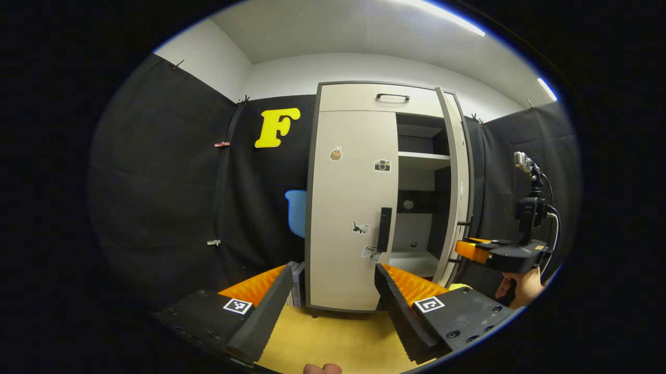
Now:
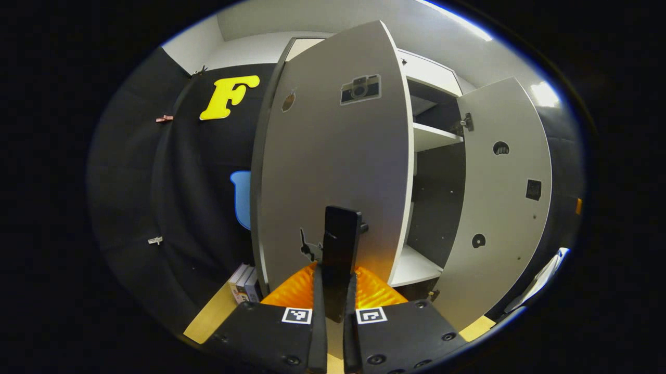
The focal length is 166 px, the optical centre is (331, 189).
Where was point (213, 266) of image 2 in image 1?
[262, 265]
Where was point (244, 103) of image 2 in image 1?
[291, 133]
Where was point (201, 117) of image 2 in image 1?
[256, 145]
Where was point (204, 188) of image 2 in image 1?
[262, 203]
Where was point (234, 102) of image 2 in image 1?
[282, 132]
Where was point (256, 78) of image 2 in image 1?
[296, 110]
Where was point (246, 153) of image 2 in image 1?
[298, 176]
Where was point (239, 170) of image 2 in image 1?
[292, 189]
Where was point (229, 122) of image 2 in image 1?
[281, 149]
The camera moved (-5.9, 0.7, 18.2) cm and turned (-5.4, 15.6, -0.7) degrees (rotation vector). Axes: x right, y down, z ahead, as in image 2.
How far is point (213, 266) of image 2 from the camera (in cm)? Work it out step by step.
Match in image 1: (262, 265)
Lens distortion: too large to triangulate
Depth by eye ~ 65.8 cm
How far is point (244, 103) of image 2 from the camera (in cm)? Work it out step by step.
Match in image 1: (291, 133)
Lens distortion: too large to triangulate
Depth by eye ~ 62.5 cm
